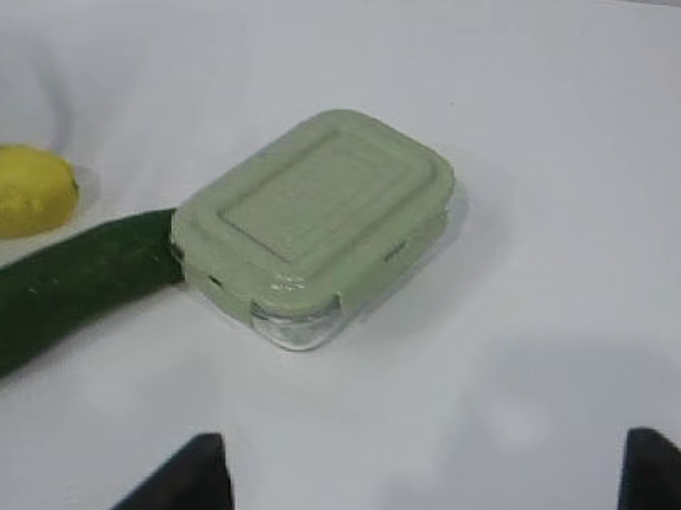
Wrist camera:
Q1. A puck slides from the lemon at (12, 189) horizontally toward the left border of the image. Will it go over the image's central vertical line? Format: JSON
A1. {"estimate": "no"}

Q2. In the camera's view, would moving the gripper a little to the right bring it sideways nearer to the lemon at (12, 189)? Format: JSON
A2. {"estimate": "no"}

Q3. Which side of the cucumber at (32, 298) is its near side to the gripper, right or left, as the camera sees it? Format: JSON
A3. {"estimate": "right"}

